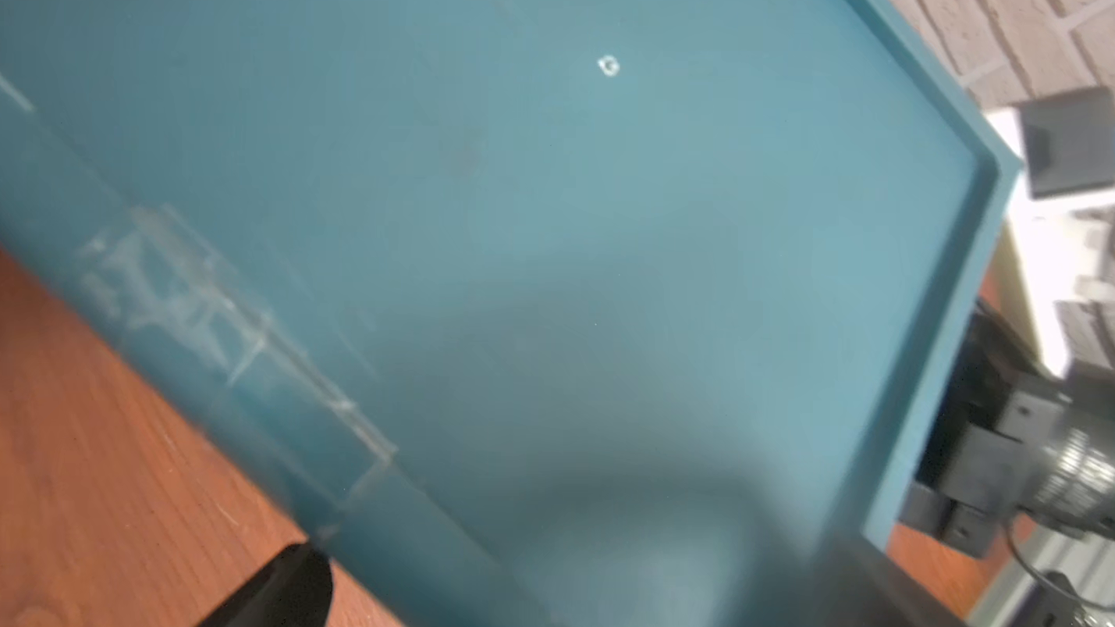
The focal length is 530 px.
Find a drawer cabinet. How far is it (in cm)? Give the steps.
Location: (488, 101)
Edges: (1, 244), (992, 244)
Apparent size = 992 − 1 = 991 px
Actual size ≈ 20.4 cm
Distance from the camera = focal length × actual size / apparent size = 530 × 20.4 / 991 = 10.9 cm
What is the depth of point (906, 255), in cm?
14.2
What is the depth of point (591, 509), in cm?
8.8
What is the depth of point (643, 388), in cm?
9.9
